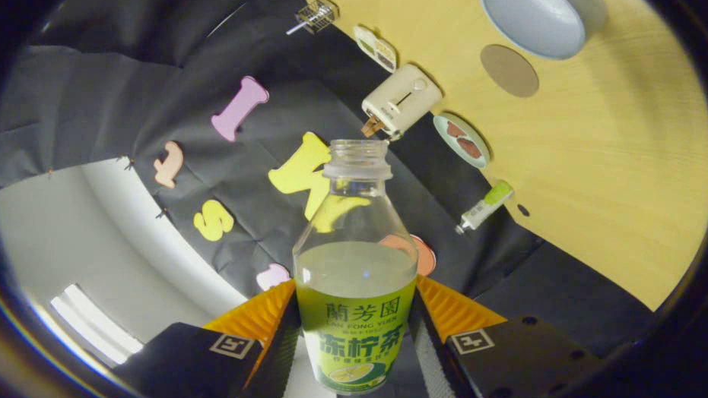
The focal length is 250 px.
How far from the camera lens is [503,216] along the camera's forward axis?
0.832 m

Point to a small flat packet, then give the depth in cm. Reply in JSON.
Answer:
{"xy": [375, 48], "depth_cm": 59.5}

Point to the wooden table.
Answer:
(607, 186)

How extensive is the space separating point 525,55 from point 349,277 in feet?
1.233

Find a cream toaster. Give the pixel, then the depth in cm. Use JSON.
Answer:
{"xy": [401, 99], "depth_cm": 50.6}

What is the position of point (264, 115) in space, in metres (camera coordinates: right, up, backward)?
(-0.359, 0.375, -0.873)

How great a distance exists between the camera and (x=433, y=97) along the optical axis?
1.688 feet

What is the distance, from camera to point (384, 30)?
482mm

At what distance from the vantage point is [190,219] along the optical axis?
1.144m

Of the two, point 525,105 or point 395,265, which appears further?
point 525,105

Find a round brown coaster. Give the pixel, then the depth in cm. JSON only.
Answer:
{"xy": [509, 71], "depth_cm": 28.2}

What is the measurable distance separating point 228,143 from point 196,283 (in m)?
1.178

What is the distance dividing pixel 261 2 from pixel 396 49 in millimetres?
742

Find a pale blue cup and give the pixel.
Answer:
(536, 13)

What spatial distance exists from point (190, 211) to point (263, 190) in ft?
1.758

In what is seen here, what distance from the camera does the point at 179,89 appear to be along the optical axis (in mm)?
858

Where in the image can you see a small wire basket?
(317, 14)

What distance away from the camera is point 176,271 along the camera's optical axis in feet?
4.394

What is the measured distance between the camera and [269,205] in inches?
40.37

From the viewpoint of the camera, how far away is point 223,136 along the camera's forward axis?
93.1 centimetres

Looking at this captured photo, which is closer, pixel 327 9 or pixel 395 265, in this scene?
pixel 395 265

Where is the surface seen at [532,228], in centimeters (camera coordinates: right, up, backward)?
(68.8, -15.2, -75.8)
